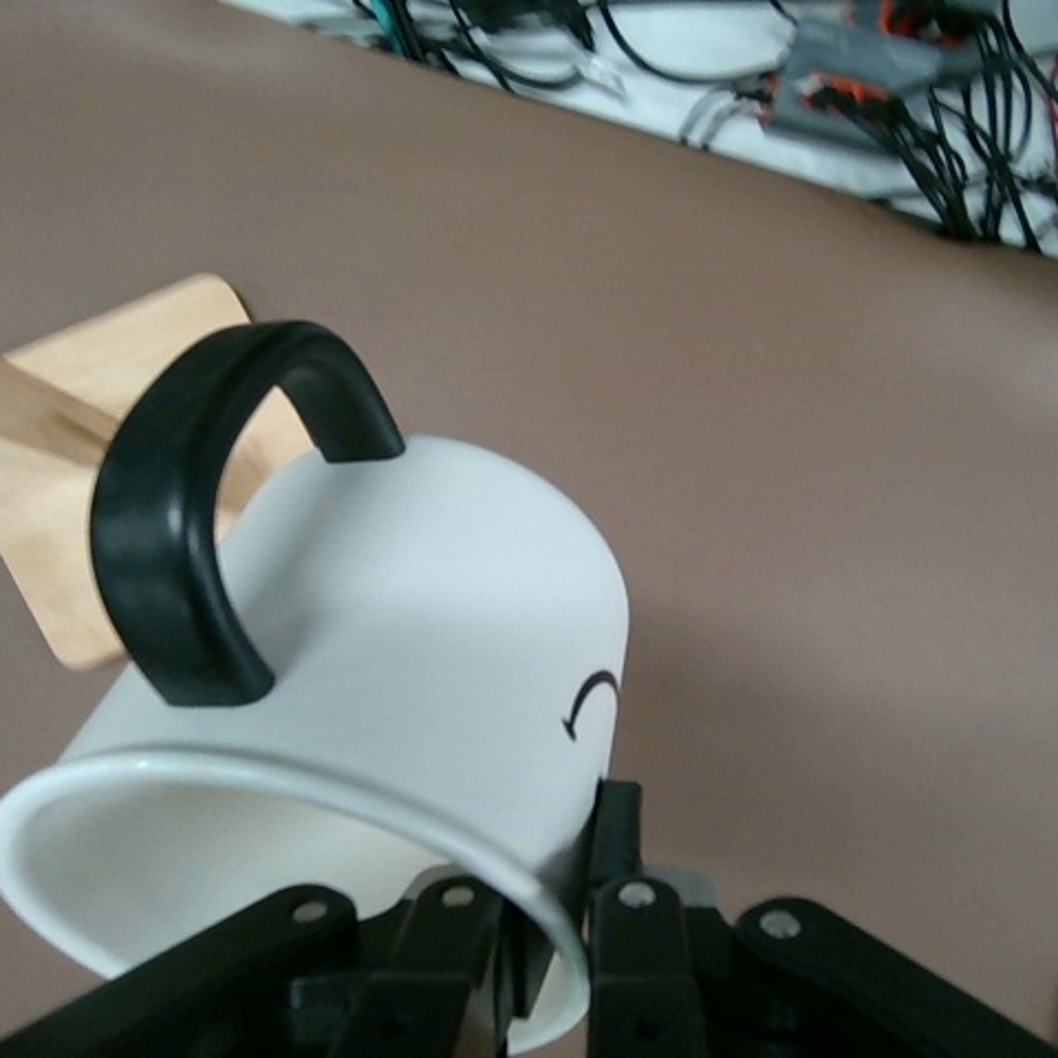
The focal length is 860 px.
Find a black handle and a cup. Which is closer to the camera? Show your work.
Black handle: at (157, 479), depth ≈ 10.5 cm
Cup: at (364, 699), depth ≈ 12.9 cm
Depths: 10.5 < 12.9
Answer: black handle
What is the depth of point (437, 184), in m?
0.496
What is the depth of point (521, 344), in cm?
49.9
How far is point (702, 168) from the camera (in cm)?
52.7
